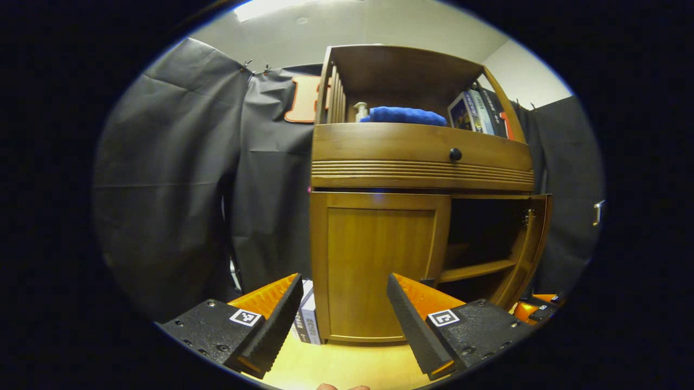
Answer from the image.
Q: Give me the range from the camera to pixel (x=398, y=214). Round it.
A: Close to 30 centimetres.
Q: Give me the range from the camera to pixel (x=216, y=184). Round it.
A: Close to 45 centimetres.
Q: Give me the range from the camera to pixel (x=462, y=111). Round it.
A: Close to 46 centimetres.
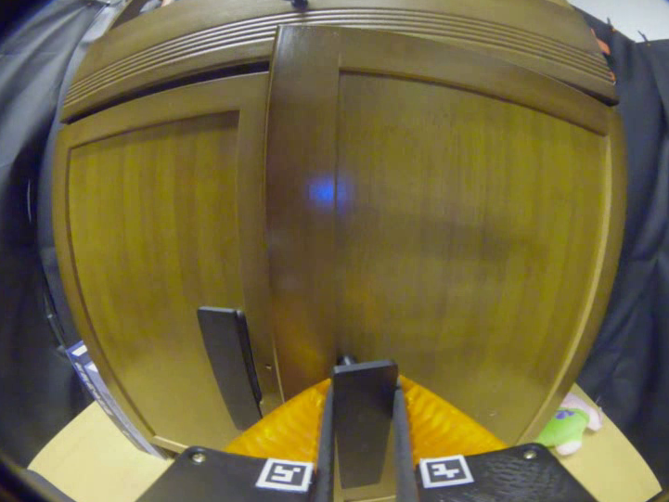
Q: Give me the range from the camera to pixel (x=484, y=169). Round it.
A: Close to 16 centimetres.
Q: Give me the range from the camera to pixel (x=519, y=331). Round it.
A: Close to 20 centimetres.
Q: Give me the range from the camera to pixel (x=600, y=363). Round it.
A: Close to 62 centimetres.
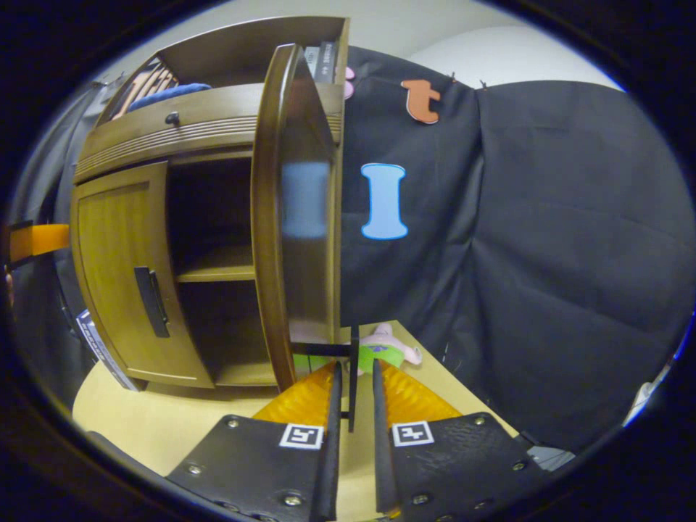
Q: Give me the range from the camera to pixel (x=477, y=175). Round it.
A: Close to 82 centimetres.
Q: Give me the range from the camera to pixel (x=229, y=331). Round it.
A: Close to 59 centimetres.
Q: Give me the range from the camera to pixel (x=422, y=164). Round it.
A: Close to 80 centimetres.
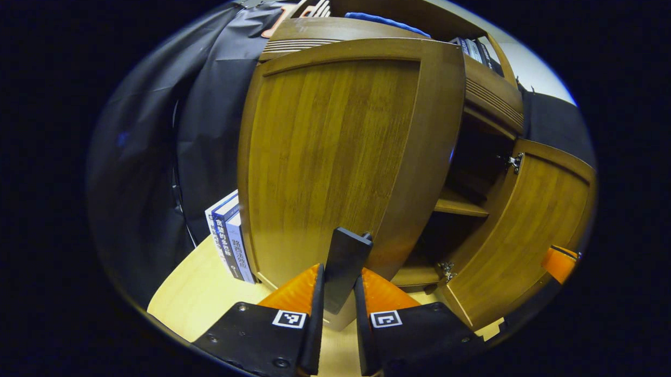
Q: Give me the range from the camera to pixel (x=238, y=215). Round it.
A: Close to 34 centimetres.
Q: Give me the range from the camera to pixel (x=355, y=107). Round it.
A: Close to 12 centimetres.
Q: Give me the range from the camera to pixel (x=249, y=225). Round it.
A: Close to 28 centimetres.
